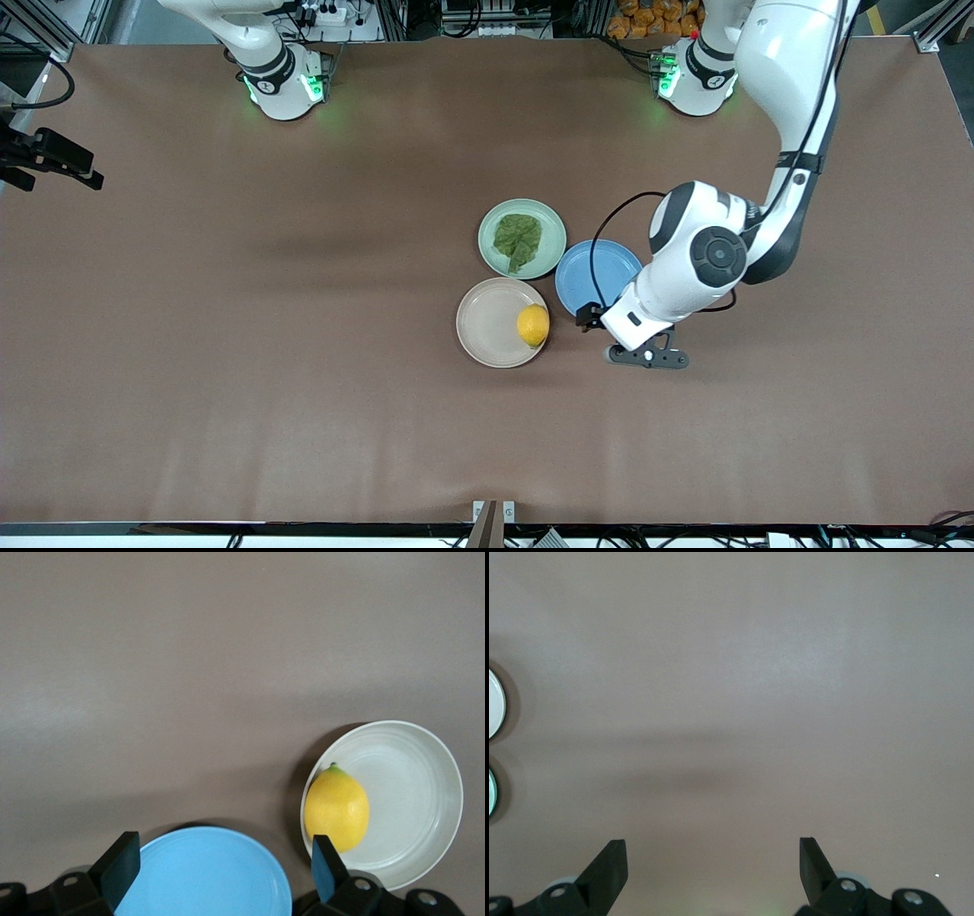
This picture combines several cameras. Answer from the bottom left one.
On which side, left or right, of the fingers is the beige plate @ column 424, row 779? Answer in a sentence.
Measured against the claw, the beige plate @ column 424, row 779 lies right.
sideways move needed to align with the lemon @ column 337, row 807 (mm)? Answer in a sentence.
To line the gripper up with the lemon @ column 337, row 807, it needs to move 99 millimeters right.
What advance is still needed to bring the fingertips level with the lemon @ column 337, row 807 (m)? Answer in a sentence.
Ignoring sideways offset, the lemon @ column 337, row 807 is ahead of the fingertips along the tool axis by 0.115 meters.
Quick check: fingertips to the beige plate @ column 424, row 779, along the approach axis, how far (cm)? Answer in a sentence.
The beige plate @ column 424, row 779 lies ahead of the gripper tips, along the gripper axis, by 18.5 centimeters.
